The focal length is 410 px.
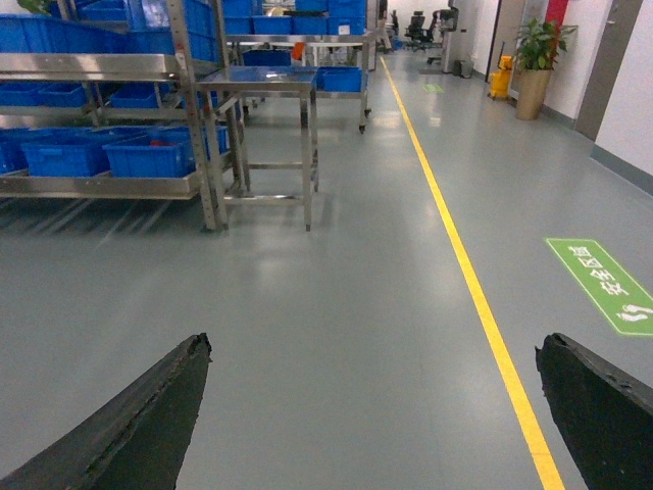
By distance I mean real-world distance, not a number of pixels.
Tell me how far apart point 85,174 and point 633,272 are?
2.738m

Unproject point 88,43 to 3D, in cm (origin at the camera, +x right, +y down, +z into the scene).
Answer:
(-120.4, -104.1, 200.5)

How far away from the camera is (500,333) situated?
1580 mm

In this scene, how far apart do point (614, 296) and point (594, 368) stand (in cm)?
207.9

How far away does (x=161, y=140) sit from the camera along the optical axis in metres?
2.373

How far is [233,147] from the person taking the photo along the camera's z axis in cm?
265.8

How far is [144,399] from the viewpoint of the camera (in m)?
0.074

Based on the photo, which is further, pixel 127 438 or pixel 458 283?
pixel 458 283

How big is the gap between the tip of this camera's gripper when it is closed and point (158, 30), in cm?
247.0

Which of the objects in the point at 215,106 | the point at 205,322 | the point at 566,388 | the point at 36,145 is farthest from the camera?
the point at 215,106

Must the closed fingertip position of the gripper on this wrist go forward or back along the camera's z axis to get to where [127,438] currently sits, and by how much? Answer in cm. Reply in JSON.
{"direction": "back", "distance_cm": 3.5}

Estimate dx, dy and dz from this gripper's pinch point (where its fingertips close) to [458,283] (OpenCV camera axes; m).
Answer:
(0.563, 0.109, 1.768)

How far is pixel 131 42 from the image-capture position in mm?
2133

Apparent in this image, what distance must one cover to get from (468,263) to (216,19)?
1914mm

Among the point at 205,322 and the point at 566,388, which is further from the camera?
the point at 205,322

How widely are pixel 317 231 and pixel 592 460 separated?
223.0cm

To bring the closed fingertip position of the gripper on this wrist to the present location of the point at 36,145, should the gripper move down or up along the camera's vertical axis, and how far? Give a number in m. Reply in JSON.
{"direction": "up", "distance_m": 0.555}

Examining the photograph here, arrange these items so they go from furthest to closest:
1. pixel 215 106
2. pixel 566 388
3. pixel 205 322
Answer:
pixel 215 106, pixel 205 322, pixel 566 388

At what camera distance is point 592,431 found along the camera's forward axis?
8.3 cm

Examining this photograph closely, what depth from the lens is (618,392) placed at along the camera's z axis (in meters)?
0.079

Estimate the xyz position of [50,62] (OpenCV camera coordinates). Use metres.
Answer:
(-1.185, -0.806, 1.712)

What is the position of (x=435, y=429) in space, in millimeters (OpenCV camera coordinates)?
(303, 520, 1216)

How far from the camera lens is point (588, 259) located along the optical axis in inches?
80.91

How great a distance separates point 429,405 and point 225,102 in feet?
6.028

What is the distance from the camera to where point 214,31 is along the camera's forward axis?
2361mm

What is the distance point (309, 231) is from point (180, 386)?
7.312 ft

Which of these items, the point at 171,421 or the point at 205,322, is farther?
the point at 205,322
